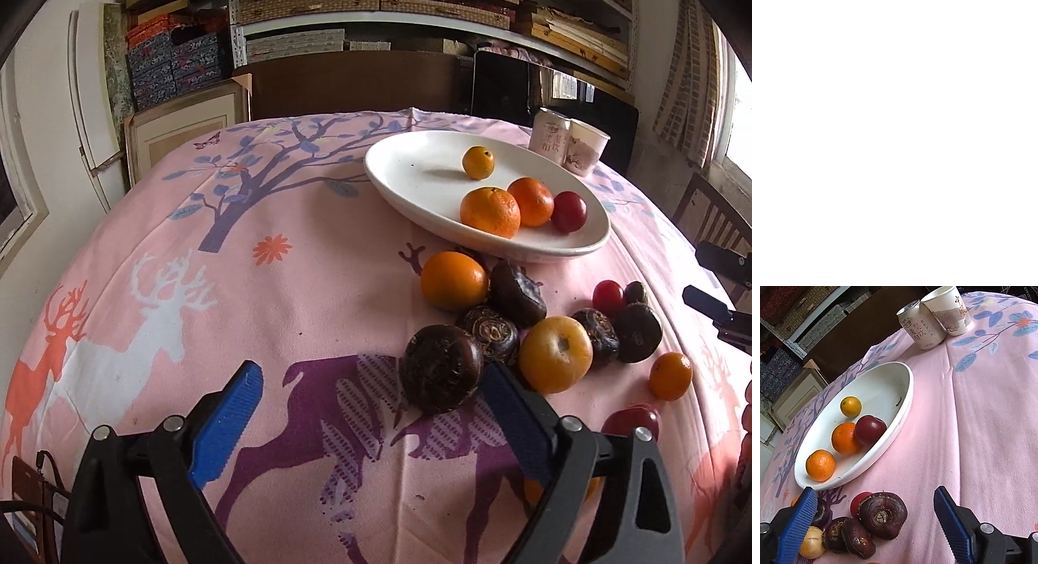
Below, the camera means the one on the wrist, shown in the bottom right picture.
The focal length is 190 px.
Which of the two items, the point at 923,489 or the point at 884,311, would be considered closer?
the point at 923,489

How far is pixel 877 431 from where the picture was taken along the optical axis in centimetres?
22.8

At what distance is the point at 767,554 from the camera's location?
48 millimetres

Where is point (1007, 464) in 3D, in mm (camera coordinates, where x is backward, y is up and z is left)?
(-133, -29, -86)

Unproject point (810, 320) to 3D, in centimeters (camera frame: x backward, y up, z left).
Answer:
(-100.7, 67.9, 53.4)

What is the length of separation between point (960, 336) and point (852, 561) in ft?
1.213

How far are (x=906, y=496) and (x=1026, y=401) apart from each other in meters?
0.147

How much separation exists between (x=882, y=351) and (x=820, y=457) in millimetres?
355

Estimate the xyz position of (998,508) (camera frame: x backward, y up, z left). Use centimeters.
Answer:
(-11.8, -5.7, -7.3)

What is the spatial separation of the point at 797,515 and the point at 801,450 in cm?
29.9

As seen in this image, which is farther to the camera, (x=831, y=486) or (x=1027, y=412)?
(x=831, y=486)

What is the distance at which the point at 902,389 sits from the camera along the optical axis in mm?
298

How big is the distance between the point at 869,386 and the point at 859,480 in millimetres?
203

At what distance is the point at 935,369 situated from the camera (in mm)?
293

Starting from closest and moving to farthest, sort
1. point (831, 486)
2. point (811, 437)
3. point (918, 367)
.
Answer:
1. point (831, 486)
2. point (918, 367)
3. point (811, 437)

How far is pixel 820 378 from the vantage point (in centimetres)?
119.5

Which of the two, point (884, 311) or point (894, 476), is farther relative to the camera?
point (884, 311)

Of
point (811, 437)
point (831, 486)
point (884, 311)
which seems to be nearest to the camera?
point (831, 486)

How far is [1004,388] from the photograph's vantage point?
0.178m

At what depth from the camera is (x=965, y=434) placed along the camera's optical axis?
18.1 centimetres

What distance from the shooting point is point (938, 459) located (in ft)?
0.605

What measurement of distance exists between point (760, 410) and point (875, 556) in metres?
1.702

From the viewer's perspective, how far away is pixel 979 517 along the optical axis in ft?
0.400
